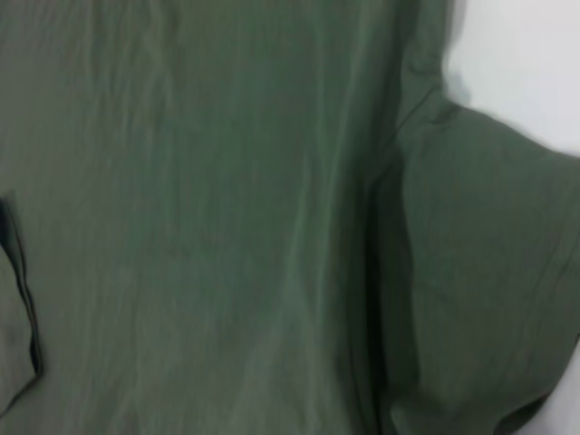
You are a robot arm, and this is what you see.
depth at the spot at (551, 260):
201 millimetres.
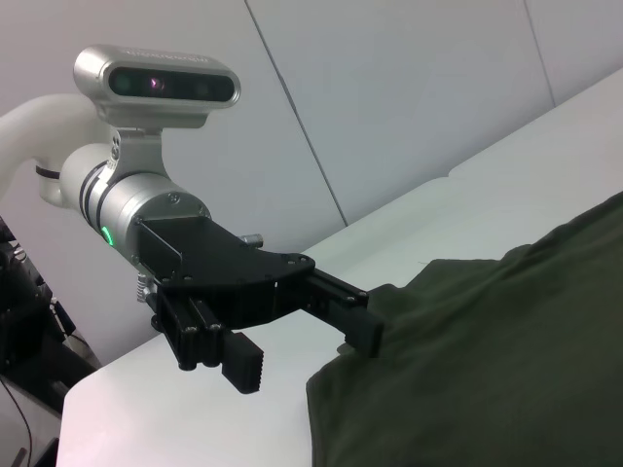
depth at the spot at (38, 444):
1930 millimetres.
